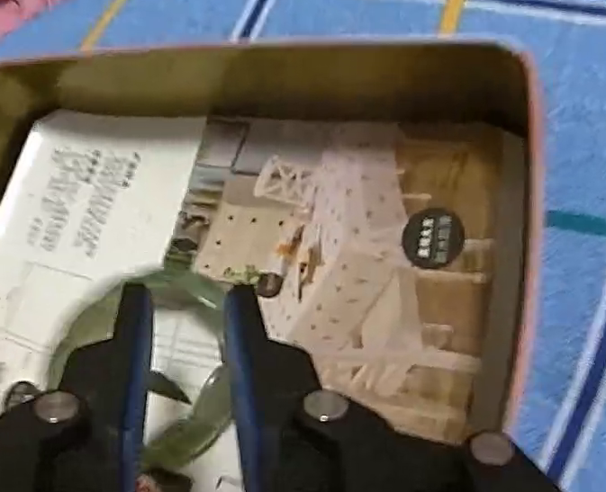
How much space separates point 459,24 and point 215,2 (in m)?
0.108

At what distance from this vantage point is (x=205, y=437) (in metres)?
0.150

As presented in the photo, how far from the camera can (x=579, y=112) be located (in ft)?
0.521

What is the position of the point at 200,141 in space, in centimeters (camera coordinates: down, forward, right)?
(-3.8, 19.8, -3.7)

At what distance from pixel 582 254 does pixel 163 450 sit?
0.132 meters

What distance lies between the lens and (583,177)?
153 mm

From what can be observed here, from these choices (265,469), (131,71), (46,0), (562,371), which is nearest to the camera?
(265,469)

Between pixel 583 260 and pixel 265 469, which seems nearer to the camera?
pixel 265 469

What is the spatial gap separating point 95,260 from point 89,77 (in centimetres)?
6.8

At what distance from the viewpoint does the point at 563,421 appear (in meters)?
0.131

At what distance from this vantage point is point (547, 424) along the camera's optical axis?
13.2cm

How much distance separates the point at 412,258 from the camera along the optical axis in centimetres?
16.2

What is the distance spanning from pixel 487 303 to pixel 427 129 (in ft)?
0.195

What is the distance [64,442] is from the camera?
0.074 meters

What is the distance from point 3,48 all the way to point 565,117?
27.9 cm

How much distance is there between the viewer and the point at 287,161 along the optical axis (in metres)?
0.186

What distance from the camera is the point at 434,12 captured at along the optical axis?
7.35 inches

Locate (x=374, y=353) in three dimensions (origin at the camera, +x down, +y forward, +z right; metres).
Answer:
(0.030, 0.154, 0.021)

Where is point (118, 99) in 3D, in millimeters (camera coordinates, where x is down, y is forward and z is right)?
(-56, 199, -71)

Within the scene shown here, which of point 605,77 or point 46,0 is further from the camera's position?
point 46,0

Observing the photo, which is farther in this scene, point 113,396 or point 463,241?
point 463,241

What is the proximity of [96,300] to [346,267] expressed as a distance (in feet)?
0.286

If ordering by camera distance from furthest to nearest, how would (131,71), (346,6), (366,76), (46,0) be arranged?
(46,0) > (346,6) > (131,71) > (366,76)
